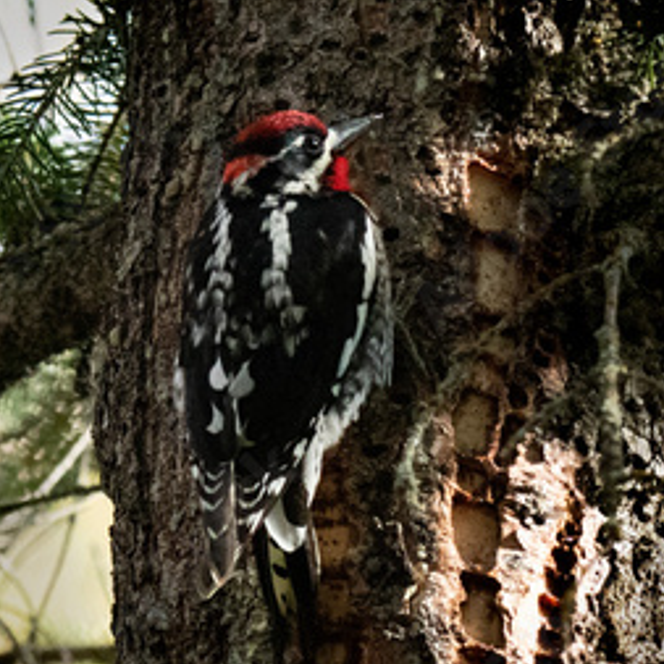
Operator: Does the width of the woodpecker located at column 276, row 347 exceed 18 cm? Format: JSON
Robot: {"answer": false}
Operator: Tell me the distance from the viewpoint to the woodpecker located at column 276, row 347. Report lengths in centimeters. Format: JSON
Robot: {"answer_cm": 74.8}
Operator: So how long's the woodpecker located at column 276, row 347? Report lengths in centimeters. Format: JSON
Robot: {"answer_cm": 18.5}
